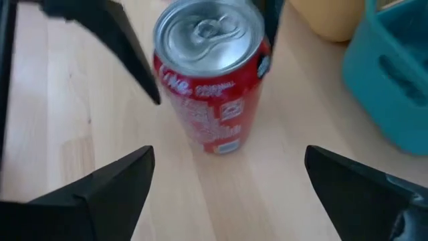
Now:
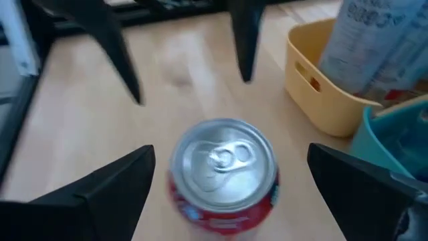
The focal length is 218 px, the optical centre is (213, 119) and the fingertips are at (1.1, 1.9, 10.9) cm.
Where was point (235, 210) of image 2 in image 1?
[221, 73]
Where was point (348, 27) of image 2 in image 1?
out of view
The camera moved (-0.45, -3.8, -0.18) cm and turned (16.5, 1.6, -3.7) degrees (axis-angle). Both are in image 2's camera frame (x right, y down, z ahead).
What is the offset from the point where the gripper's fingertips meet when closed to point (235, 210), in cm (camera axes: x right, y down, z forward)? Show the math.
Match in image 1: (221, 73)
Lens distortion: small
Without the rotation = (221, 73) rotated by (-16.5, -1.6, 3.7) degrees = (216, 137)
Shift in y = 137 − 210 = -73 px
Pixels from centre = 137 − 119 = 18 px
Depth = (focal length × move down − pixels from centre × move ahead) ÷ shift = (218 × (-3.8) − 18 × (-0.18)) ÷ (-73) = (-828.4 − (-3.24)) ÷ (-73) = -825.16 ÷ (-73) = 11.3 cm
Right of the camera = (x − centre x) × depth ÷ focal length = (235 − 213) × 11.3 ÷ 218 = 1.1 cm
Down from the camera = (y − centre y) × depth ÷ focal length = (210 − 119) × 11.3 ÷ 218 = 4.7 cm
From the fingertips = (right, down, depth) − fingertips = (1.1, 4.7, 11.3) − (1.1, 1.9, 10.9) = (0.0, 2.8, 0.4) cm
Would the fingertips close on that exact spot? no
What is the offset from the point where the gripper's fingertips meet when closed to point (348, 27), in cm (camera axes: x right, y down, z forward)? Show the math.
Match in image 1: out of view, so can't triangulate
Estimated depth ≈ 19.5 cm
Right of the camera ≈ 12.2 cm
Down from the camera ≈ -8.4 cm
From the fingertips = (right, down, depth) − fingertips = (12.2, -8.4, 19.5) − (1.1, 1.9, 10.9) = (11.1, -10.3, 8.6) cm
Would the fingertips close on that exact spot? no
